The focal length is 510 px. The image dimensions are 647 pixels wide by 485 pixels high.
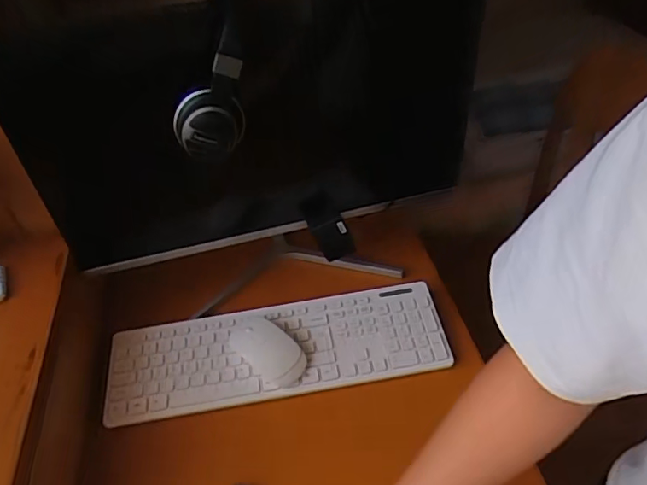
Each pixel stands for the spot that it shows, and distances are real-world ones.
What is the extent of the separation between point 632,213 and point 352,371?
444mm

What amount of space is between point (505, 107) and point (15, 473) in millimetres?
1344

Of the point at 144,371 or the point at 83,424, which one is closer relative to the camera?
the point at 83,424

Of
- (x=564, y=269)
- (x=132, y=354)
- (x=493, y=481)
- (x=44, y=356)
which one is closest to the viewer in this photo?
(x=564, y=269)

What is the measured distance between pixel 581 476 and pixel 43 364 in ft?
2.111

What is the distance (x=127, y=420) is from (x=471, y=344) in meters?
0.441

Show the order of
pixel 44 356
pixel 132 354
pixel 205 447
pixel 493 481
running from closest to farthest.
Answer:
pixel 493 481
pixel 44 356
pixel 205 447
pixel 132 354

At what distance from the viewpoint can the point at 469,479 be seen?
41.6 centimetres

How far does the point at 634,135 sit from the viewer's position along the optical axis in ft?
0.838

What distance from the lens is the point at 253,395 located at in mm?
625

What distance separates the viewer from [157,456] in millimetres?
592

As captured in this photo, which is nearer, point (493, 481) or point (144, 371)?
point (493, 481)

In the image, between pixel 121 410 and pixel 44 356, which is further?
pixel 121 410

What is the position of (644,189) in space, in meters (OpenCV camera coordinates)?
(0.153, -0.025, 0.243)

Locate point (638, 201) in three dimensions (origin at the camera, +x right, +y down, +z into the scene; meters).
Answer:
(0.152, -0.020, 0.247)

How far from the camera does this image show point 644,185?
244 mm

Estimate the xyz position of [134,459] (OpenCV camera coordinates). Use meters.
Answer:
(-0.218, 0.250, 0.588)

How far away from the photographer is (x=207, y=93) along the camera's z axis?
0.526 m

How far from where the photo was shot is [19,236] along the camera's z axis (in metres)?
0.694

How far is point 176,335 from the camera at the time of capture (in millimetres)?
686

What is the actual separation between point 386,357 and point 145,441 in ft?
1.005

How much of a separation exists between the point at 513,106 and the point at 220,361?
1.124 meters

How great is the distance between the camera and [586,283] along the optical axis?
0.301m
